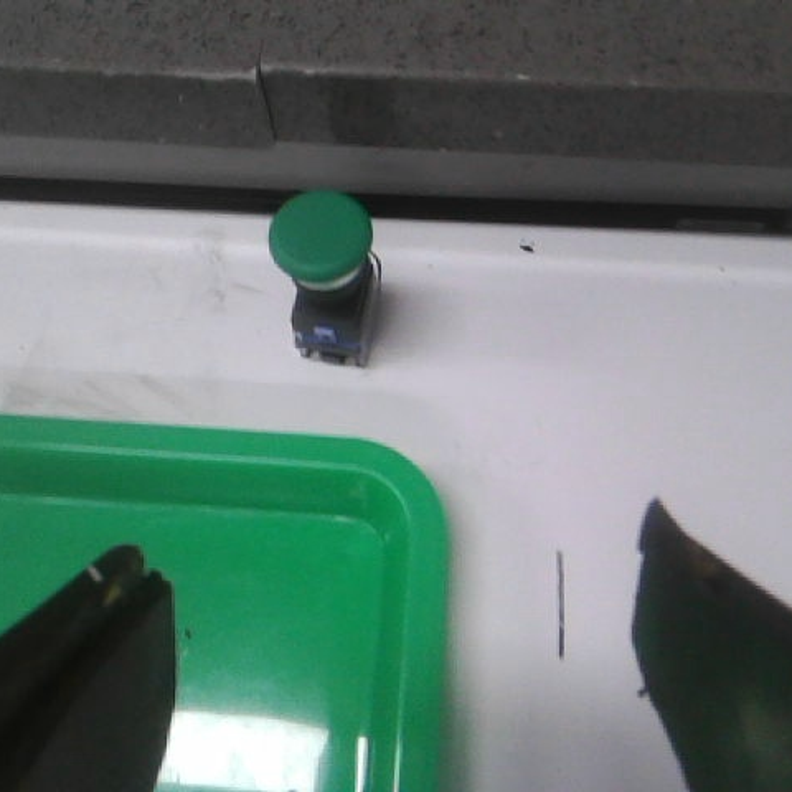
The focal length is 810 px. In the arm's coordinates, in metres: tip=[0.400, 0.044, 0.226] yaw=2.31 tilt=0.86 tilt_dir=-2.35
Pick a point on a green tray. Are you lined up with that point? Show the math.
Green tray: pixel (299, 545)
Where the gripper would land, going straight down: (437, 724)
Offset right in the image ≈ -0.051 m
Offset up in the image ≈ 0.067 m
Image right, in the arm's axes = (cos(yaw), sin(yaw)) = (cos(2.31), sin(2.31)) = (-0.674, 0.739)
Image up, in the arm's axes = (-sin(yaw), cos(yaw)) = (-0.739, -0.674)
Move = offset right × image right + offset up × image up = -0.051 × (-0.674, 0.739) + 0.067 × (-0.739, -0.674) = (-0.015, -0.083) m
Target = tip + move = (0.400, 0.044) + (-0.015, -0.083) = (0.385, -0.039) m
Length of the move = √((-0.015)² + (-0.083)²) = 0.084 m
Lined up (within 0.02 m)? 0.084 ≥ 0.02, so no
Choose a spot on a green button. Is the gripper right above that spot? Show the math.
Green button: pixel (322, 230)
Where the gripper would land, going straight down: (437, 724)
Offset right in the image ≈ -0.032 m
Offset up in the image ≈ 0.161 m
Image right, in the arm's axes = (cos(yaw), sin(yaw)) = (cos(2.31), sin(2.31)) = (-0.674, 0.739)
Image up, in the arm's axes = (-sin(yaw), cos(yaw)) = (-0.739, -0.674)
Move = offset right × image right + offset up × image up = -0.032 × (-0.674, 0.739) + 0.161 × (-0.739, -0.674) = (-0.097, -0.132) m
Target = tip + move = (0.400, 0.044) + (-0.097, -0.132) = (0.303, -0.088) m
Length of the move = √((-0.097)² + (-0.132)²) = 0.164 m
Lined up (within 0.02 m)? 0.164 ≥ 0.02, so no
